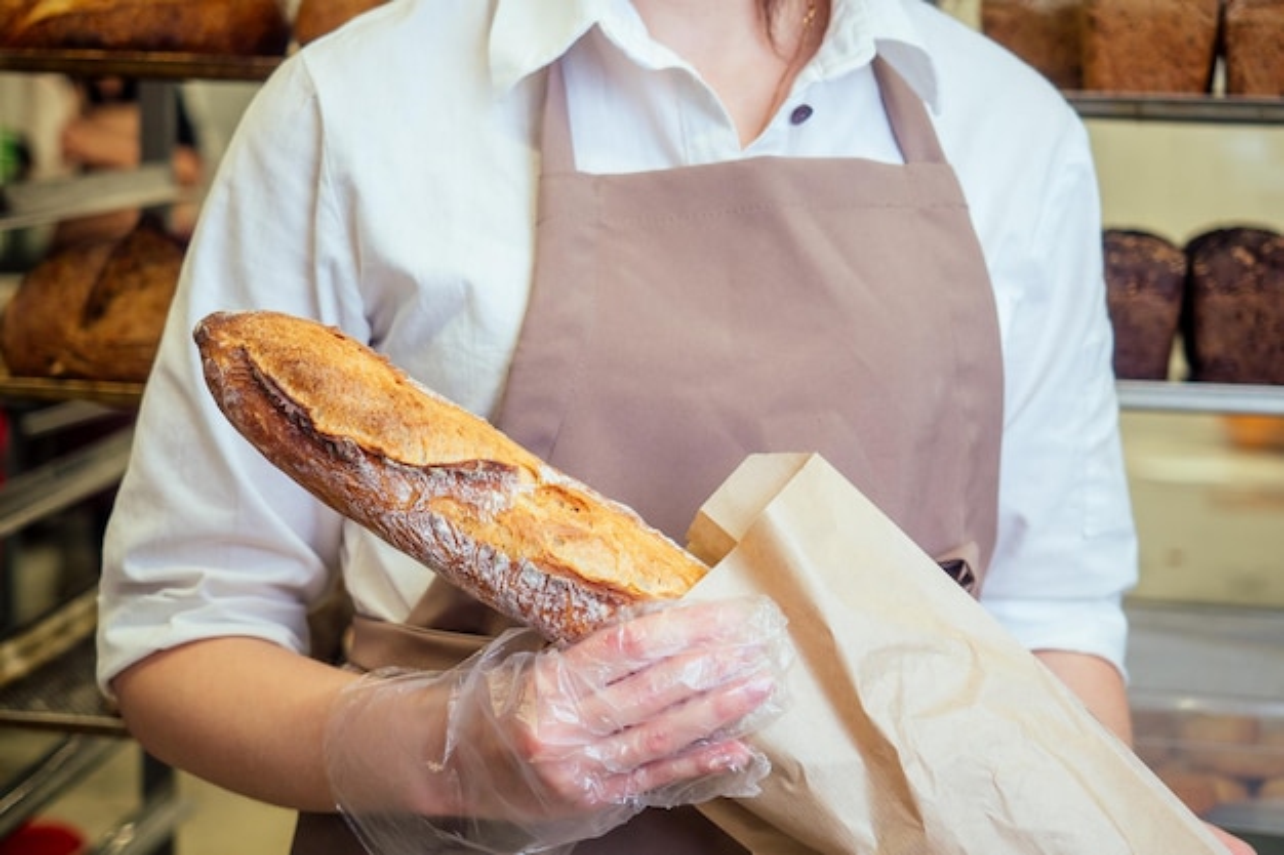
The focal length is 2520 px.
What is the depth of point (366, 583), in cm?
127.7
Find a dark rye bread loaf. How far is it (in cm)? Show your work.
Location: (1143, 300)
Edge pixels: (1139, 230), (1145, 378)
Size in pixels = √((1145 - 1139)² + (378 - 230)²) = 148 px
Physical size ≈ 11.0 cm
Distance from the camera = focal length × physical size / size in pixels = 2520 × 11.0 / 148 = 187.3 cm
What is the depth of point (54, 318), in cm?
194.9
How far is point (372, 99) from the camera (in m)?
1.264
